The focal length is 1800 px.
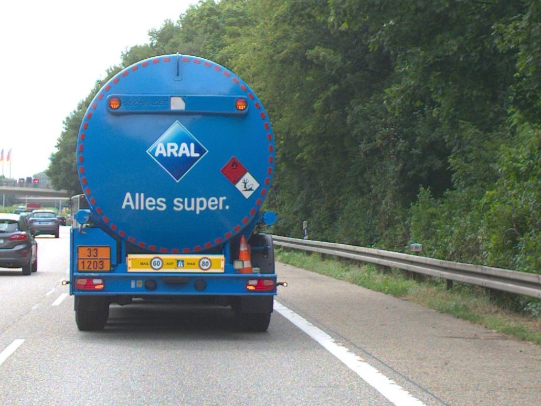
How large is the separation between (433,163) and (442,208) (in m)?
5.26

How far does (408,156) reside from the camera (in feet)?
180

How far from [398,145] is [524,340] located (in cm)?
3310

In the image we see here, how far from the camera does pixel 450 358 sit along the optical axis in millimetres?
19077

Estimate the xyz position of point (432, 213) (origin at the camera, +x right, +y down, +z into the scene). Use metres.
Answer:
(4.64, 0.31, 51.97)

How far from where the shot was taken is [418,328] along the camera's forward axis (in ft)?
79.8

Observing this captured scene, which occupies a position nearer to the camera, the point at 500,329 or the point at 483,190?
the point at 500,329

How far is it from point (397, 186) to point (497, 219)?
13297 mm

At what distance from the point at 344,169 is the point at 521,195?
36.6 meters

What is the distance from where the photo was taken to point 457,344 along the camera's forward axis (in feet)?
68.6

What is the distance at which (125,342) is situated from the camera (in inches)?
826

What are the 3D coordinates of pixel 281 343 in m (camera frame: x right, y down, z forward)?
(0.13, 1.63, 21.08)

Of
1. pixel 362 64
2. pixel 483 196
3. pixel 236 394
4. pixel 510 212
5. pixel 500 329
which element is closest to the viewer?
pixel 236 394

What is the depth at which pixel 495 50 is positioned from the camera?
28934mm

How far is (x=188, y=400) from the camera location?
14.5m

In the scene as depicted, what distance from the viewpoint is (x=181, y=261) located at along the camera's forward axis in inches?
804

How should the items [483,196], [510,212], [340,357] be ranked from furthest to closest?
1. [483,196]
2. [510,212]
3. [340,357]

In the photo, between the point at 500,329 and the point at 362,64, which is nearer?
the point at 500,329

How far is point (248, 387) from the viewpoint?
15.6m

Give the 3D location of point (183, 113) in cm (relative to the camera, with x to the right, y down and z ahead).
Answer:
(-99, -101, 2062)

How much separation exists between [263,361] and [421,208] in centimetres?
3632

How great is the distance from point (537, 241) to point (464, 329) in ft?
35.0

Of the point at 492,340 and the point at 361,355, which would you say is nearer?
the point at 361,355
